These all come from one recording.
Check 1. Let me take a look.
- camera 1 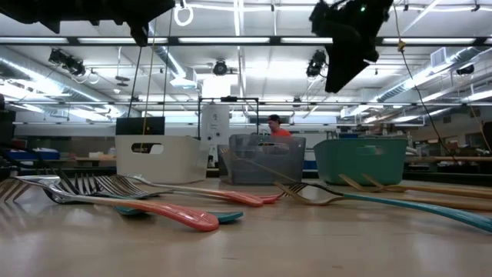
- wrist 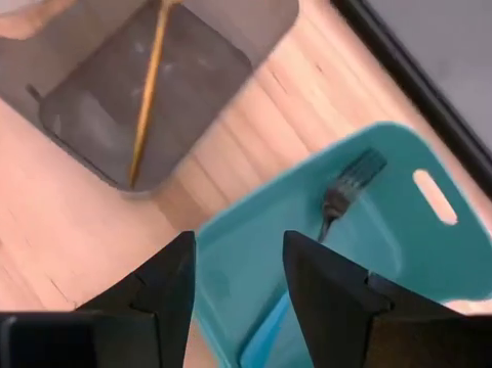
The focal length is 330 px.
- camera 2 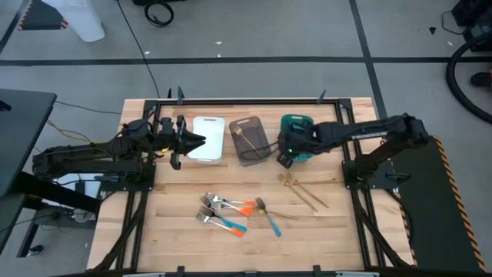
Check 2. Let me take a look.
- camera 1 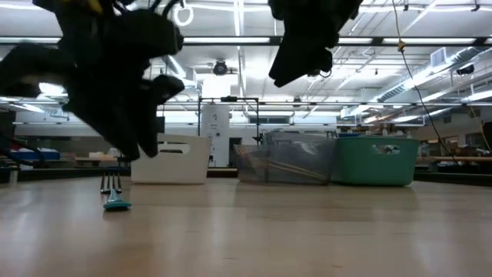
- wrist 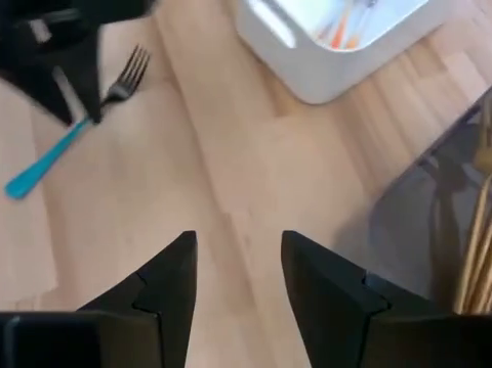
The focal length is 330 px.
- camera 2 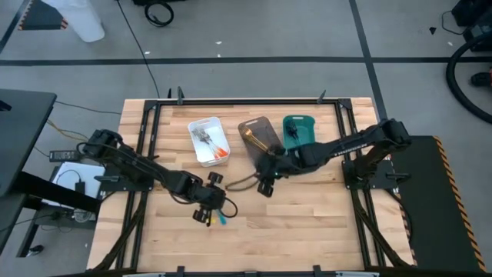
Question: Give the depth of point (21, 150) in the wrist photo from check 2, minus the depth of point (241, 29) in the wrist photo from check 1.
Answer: -4.9 cm

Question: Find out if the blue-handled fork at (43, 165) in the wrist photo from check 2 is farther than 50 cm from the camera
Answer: no

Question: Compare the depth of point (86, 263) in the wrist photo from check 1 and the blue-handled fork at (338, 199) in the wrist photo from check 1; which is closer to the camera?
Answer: point (86, 263) in the wrist photo from check 1

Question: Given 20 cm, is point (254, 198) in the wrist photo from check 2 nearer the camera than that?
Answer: no

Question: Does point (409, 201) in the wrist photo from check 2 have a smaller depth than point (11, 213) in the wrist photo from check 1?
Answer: no

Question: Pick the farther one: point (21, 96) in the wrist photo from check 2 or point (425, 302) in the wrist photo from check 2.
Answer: point (21, 96) in the wrist photo from check 2

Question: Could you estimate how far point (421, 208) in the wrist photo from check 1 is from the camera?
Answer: 28.6 cm

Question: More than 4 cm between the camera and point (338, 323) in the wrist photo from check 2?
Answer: yes

